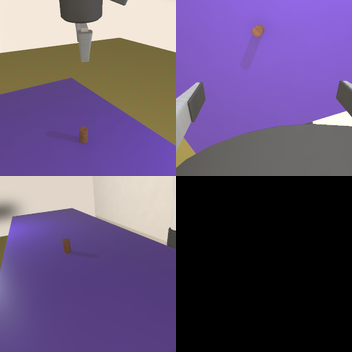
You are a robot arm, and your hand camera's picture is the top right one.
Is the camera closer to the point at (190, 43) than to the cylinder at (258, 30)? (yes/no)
No

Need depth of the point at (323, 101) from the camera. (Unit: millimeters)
418 millimeters

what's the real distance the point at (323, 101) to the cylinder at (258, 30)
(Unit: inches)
10.0 inches

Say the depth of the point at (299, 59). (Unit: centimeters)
36.9 centimeters

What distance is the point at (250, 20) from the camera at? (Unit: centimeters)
33.2 centimeters

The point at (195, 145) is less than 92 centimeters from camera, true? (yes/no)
Yes

